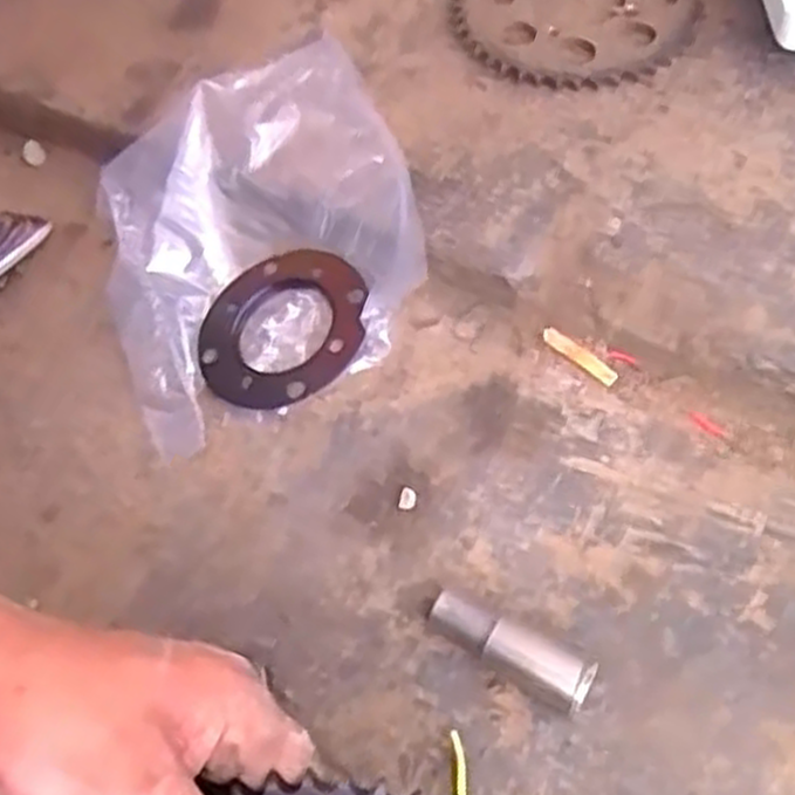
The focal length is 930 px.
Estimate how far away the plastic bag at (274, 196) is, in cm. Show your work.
Endpoints: (110, 309), (406, 166)
Actual size ≈ 19.4 cm
Size in the image = √((406 − 110)² + (309 − 166)²) = 329 px
Depth = focal length × actual size ÷ size in the image = 930 × 19.4 ÷ 329 = 54.8 cm
